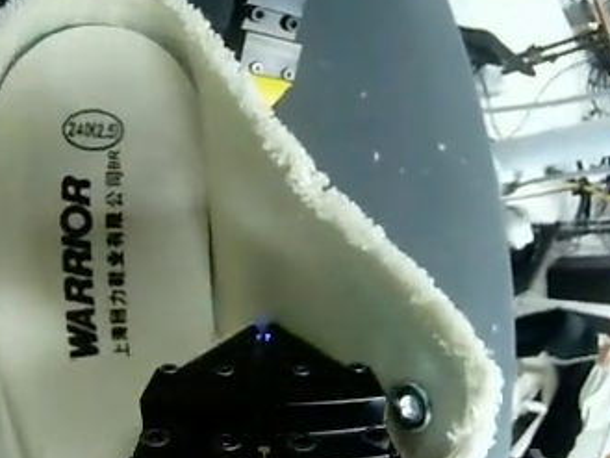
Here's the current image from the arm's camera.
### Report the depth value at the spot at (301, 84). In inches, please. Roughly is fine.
6

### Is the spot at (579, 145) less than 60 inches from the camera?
yes

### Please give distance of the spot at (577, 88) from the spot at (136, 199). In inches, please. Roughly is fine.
111

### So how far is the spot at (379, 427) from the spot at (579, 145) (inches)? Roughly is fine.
38

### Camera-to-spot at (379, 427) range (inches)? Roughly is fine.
3

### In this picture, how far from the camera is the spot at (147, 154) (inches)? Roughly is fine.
4

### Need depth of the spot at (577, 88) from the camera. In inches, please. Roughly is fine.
80

